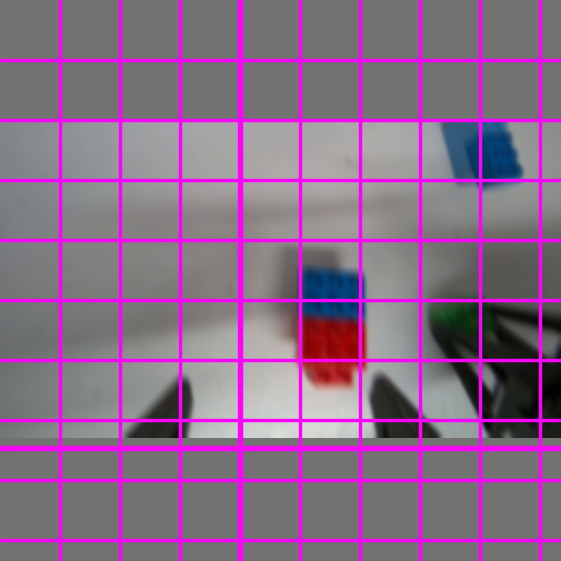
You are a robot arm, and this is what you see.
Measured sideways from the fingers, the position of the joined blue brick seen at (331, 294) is 3.9 centimetres to the right.
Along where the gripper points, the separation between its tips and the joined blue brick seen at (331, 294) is 8.2 centimetres.
